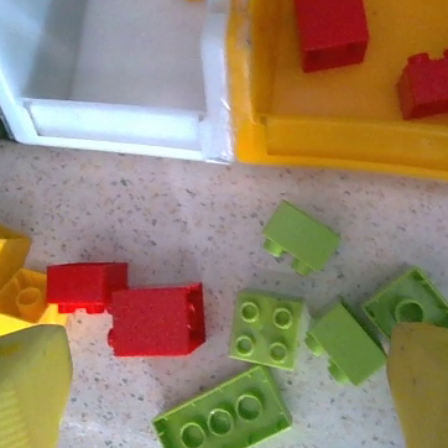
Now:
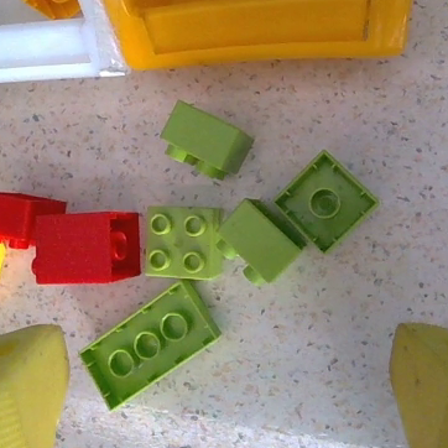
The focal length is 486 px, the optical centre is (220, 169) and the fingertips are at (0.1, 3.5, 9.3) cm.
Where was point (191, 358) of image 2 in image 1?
[263, 441]
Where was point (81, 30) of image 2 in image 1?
[199, 122]
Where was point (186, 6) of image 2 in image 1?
[306, 118]
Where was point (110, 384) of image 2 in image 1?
out of view
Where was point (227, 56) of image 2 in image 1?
[333, 165]
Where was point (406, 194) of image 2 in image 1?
out of view
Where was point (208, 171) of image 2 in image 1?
[302, 269]
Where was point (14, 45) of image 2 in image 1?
[125, 122]
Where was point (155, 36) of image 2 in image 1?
[270, 139]
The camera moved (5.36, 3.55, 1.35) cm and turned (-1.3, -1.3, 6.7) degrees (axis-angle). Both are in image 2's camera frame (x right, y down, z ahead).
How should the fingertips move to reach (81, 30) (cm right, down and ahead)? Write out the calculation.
Same point in image 1: (199, 122)
Lens distortion: small
With the camera's turn undone = (199, 122) rotated by (1.3, 1.3, -6.7) degrees = (204, 113)
Disparity in x = 204 − 81 = 123 px
Pixels from centre = 204 − 220 = -16 px
Depth = (focal length × move right − pixels from centre × move ahead) / disparity = (486 × 5.36 − (-16) × 1.35) / 123 = (2604.96 − (-21.6)) / 123 = 2626.56 / 123 = 21.4 cm
Right of the camera = (x − centre x) × depth / focal length = (81 − 220) × 21.4 / 486 = -6.1 cm
Down from the camera = (y − centre y) × depth / focal length = (30 − 169) × 21.4 / 486 = -6.1 cm
Offset = (right, down, depth) − fingertips = (-6.1, -6.1, 21.4) − (0.1, 3.5, 9.3) = (-6.2, -9.6, 12.1) cm
If I closed now, would that point be between the fingertips? no
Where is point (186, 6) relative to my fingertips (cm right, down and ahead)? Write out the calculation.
Same point in image 1: (306, 118)
Lens distortion: small
With the camera's turn undone = (306, 118) rotated by (1.3, 1.3, -6.7) degrees = (310, 96)
Disparity in x = 310 − 186 = 124 px
Pixels from centre = 310 − 220 = 90 px
Depth = (focal length × move right − pixels from centre × move ahead) / disparity = (486 × 5.36 − 90 × 1.35) / 124 = (2604.96 − 121.5) / 124 = 2483.46 / 124 = 20.0 cm
Right of the camera = (x − centre x) × depth / focal length = (186 − 220) × 20.0 / 486 = -1.4 cm
Down from the camera = (y − centre y) × depth / focal length = (6 − 169) × 20.0 / 486 = -6.7 cm
Offset = (right, down, depth) − fingertips = (-1.4, -6.7, 20.0) − (0.1, 3.5, 9.3) = (-1.5, -10.2, 10.7) cm
If I closed now, would that point be between the fingertips? no
